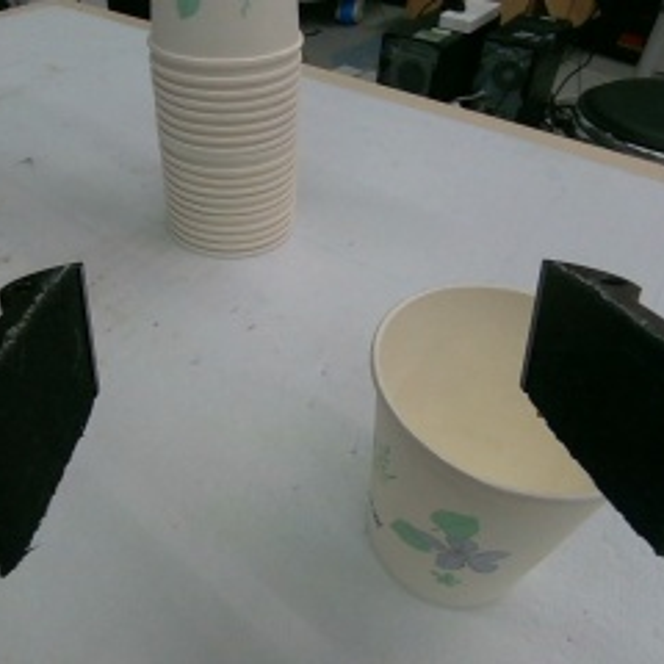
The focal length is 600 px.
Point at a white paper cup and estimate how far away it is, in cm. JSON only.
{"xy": [485, 493], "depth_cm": 13.4}
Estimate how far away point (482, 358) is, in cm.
18.8
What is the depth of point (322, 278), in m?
0.31
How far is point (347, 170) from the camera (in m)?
0.39
